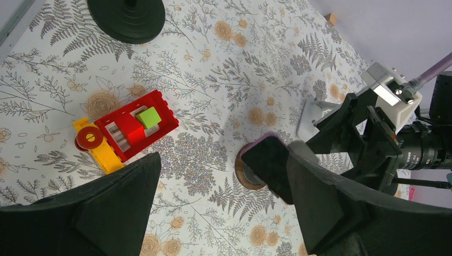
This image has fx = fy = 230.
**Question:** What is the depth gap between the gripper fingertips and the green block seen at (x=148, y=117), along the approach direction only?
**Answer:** Something like 14.6cm.

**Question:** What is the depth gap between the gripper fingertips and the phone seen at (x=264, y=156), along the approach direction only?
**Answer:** Something like 12.3cm.

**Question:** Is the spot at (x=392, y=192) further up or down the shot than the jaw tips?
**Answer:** In the shot, the spot at (x=392, y=192) appears further down.

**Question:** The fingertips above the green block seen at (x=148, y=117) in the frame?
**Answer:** No.

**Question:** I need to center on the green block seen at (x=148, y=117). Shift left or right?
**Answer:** The green block seen at (x=148, y=117)? left.

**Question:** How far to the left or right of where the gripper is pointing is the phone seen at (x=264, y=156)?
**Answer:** From here, 6.2cm to the right.

